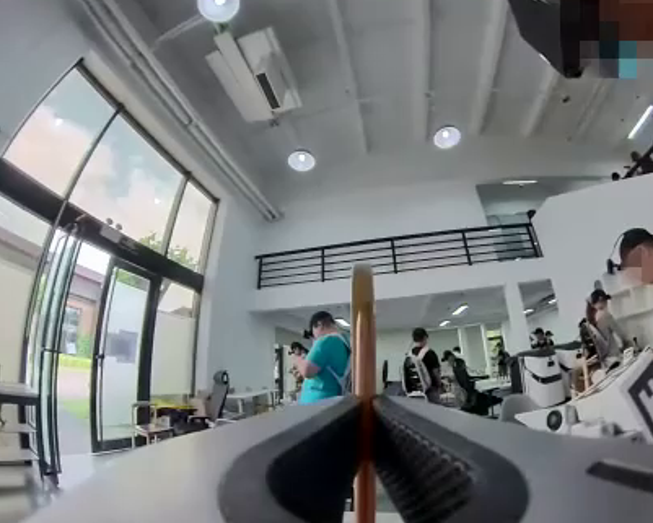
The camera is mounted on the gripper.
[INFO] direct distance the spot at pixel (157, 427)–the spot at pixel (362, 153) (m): 7.0
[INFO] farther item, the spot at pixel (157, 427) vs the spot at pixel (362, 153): spot at pixel (362, 153)
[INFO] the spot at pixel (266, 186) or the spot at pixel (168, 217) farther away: spot at pixel (266, 186)
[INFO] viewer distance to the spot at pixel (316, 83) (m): 4.5
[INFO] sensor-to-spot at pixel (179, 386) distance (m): 3.6
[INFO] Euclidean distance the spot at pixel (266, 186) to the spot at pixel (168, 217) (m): 3.1
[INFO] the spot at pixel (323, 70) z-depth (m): 4.2
